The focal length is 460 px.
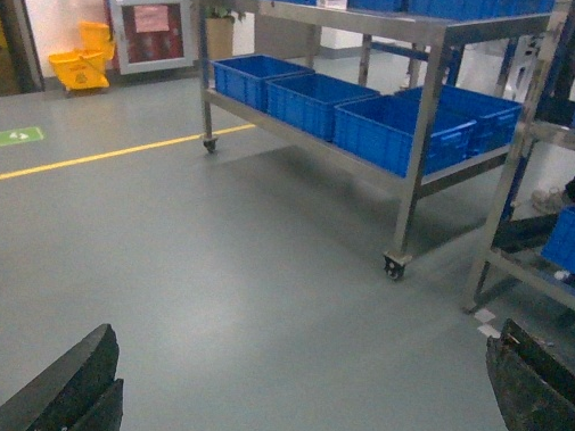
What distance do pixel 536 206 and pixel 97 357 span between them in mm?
2514

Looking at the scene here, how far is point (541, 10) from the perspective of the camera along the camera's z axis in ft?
5.527

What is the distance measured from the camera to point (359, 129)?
1.750 metres

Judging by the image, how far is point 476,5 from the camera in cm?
152.3

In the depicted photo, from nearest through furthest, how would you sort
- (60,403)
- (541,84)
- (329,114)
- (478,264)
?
(60,403)
(541,84)
(478,264)
(329,114)

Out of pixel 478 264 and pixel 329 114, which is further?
pixel 329 114

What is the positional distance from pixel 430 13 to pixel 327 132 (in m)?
0.568

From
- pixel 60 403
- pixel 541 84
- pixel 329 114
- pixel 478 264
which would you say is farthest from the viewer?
pixel 329 114

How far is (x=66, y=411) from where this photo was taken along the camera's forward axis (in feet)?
0.253

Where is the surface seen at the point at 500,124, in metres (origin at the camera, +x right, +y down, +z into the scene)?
(0.832, -0.357, 1.841)

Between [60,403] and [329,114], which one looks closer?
[60,403]

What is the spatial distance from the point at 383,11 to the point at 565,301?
3.884 ft

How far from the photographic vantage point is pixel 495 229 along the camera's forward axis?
1420 millimetres

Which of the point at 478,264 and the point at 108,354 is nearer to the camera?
the point at 108,354

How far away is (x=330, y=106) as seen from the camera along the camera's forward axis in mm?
1852

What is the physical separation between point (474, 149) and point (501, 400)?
185.7 cm

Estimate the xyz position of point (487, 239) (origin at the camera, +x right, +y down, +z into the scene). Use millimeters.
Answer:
(618, 75, 1446)

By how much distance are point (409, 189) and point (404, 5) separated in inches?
29.27

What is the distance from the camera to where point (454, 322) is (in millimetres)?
1567

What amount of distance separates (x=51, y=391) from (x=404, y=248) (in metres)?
1.680

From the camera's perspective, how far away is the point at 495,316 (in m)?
1.600

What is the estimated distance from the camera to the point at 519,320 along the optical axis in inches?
62.51

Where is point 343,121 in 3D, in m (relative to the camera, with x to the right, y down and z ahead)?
(0.214, -0.368, 1.810)
